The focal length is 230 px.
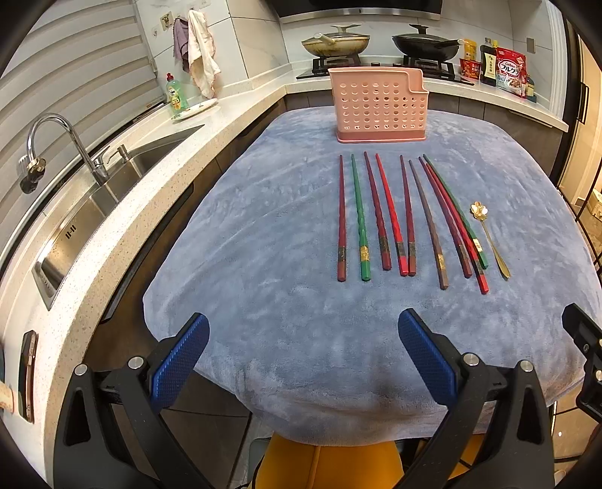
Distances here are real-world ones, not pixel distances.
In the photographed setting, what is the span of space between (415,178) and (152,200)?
0.405 meters

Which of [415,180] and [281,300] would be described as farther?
[415,180]

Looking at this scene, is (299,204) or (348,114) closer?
(299,204)

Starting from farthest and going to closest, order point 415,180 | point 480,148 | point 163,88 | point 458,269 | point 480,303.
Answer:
point 163,88 → point 480,148 → point 415,180 → point 458,269 → point 480,303

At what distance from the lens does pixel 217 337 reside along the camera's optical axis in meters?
0.204

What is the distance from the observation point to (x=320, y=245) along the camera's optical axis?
0.845 ft

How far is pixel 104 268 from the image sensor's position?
226 mm

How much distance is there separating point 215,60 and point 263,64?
0.785ft

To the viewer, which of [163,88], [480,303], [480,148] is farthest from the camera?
[163,88]

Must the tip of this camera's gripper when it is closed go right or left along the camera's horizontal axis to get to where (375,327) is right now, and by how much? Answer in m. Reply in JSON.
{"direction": "right", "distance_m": 0.065}

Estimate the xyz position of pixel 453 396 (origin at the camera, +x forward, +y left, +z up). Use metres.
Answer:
(0.052, -0.050, -0.050)

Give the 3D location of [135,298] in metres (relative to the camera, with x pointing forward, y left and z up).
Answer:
(0.278, 0.252, -0.082)

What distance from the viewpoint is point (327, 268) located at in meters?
0.237

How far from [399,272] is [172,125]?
2.950ft

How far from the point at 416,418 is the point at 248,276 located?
0.217m

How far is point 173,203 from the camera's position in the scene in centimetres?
35.2

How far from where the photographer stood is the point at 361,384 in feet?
0.516

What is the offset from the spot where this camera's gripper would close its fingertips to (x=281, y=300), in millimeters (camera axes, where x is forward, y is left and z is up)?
(91, 20, -20)

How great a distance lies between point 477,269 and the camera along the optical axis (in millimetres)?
194

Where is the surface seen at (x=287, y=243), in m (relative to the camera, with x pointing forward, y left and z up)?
(0.268, 0.017, 0.001)

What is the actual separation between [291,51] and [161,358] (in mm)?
1544

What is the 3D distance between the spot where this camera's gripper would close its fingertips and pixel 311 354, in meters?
0.079

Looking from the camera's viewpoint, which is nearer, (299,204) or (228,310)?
(228,310)

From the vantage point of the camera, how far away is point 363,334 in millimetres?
185

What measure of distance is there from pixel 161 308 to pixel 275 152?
34.3 centimetres

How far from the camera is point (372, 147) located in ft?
1.274

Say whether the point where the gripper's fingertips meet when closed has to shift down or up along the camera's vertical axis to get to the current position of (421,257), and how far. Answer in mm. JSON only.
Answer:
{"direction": "up", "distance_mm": 21}
